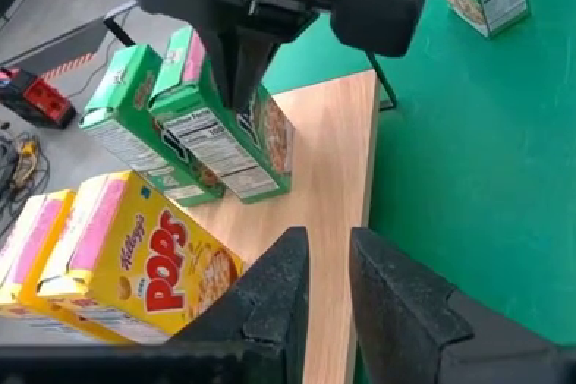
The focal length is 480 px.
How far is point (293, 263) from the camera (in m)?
0.085
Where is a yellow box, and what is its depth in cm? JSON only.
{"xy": [6, 296], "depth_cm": 25.6}
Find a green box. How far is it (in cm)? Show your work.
Position in the image: (241, 142)
Edge pixels: (165, 59), (291, 182)
Apparent size = √((291 - 165)² + (182 - 59)²) = 176 px
Actual size ≈ 13.0 cm
Depth = focal length · actual size / apparent size = 480 · 13.0 / 176 = 35.5 cm
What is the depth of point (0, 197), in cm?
268.6
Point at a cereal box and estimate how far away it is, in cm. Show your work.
Position in the image: (139, 270)
Edge pixels: (114, 328), (173, 204)
Apparent size = √((173 - 114)² + (328 - 204)²) = 137 px
Actual size ≈ 7.8 cm
Depth = focal length · actual size / apparent size = 480 · 7.8 / 137 = 27.3 cm
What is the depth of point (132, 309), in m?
0.250
